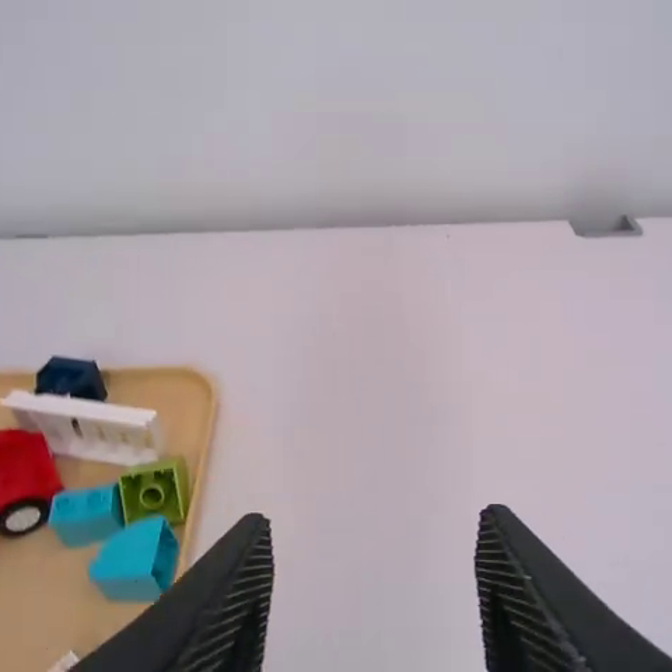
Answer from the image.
The left/right displacement of the teal block @ column 132, row 567 relative to the tool tip is 11.8cm left.
The approach-axis offset between the TCP and the teal block @ column 132, row 567 is 12.0cm.
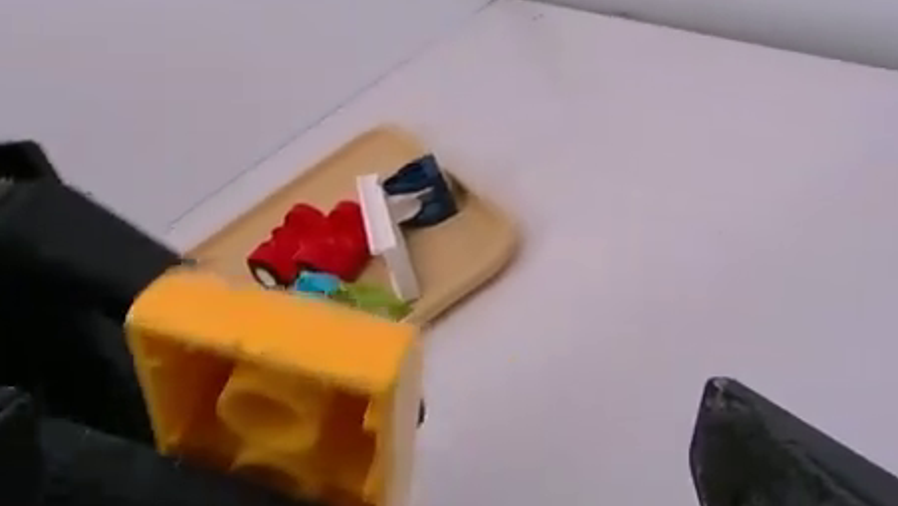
The left/right displacement of the skewed block relative to the tool tip is 0.8cm left.
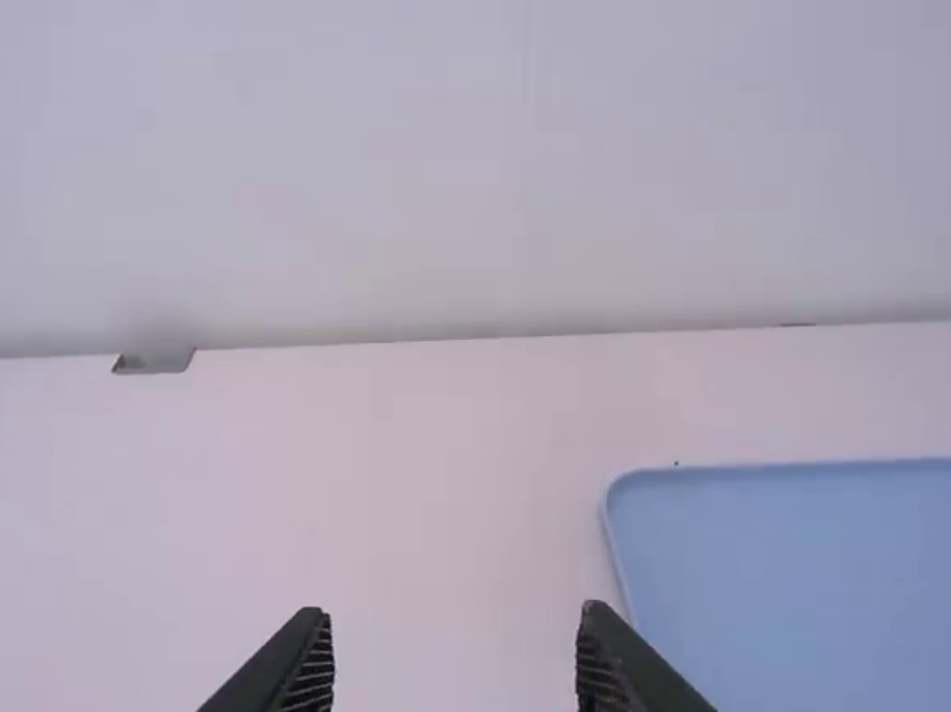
The left/right displacement of the blue tray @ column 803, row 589 relative to the tool tip is 19.9cm right.
